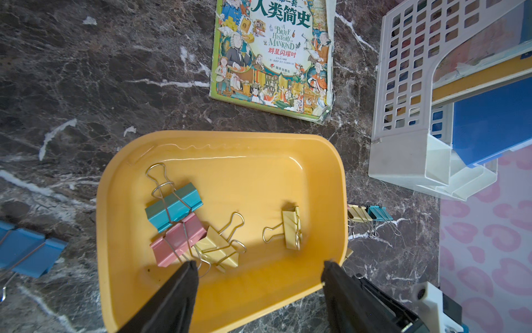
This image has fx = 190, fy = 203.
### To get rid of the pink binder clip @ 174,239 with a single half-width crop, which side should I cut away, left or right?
Left

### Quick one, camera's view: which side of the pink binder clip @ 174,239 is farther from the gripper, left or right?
Left

